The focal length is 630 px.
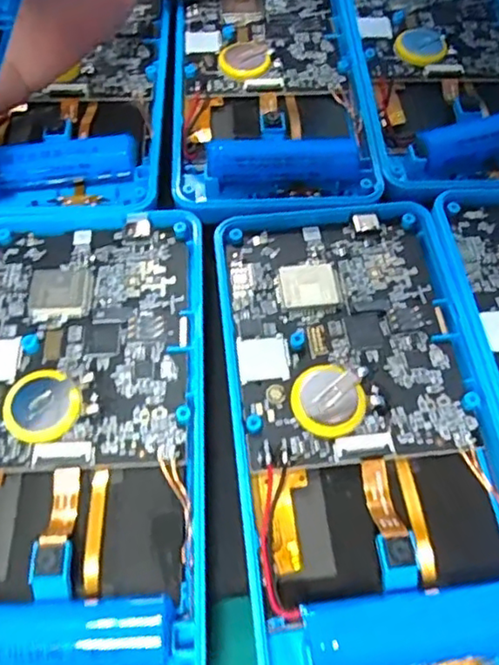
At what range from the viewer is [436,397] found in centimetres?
17.8

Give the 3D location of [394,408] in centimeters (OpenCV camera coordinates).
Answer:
(4.0, 2.1, 17.6)

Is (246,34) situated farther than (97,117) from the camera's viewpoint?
Yes

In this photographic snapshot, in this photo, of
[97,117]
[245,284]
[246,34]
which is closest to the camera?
[245,284]

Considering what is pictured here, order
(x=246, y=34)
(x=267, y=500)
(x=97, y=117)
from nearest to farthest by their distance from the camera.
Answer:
1. (x=267, y=500)
2. (x=97, y=117)
3. (x=246, y=34)

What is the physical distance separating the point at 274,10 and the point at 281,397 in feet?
0.571

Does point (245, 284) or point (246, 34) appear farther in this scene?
point (246, 34)

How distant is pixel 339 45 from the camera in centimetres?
24.7

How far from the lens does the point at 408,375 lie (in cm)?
18.1

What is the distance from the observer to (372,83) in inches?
9.31

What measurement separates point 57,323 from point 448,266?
0.395 ft

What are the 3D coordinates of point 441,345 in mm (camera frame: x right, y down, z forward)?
(56, 3, 186)

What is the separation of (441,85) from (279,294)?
0.115 metres

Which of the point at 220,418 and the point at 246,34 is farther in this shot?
the point at 246,34

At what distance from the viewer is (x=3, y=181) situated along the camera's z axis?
8.18 inches

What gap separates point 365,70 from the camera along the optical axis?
23.9cm

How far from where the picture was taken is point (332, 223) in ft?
0.675

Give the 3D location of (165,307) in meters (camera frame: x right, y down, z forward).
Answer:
(-0.026, -0.008, 0.191)

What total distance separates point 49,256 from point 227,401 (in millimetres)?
76

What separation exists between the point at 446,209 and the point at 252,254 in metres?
0.064

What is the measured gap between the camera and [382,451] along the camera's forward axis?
169mm

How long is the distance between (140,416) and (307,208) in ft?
0.279

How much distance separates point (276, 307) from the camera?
19.0 cm
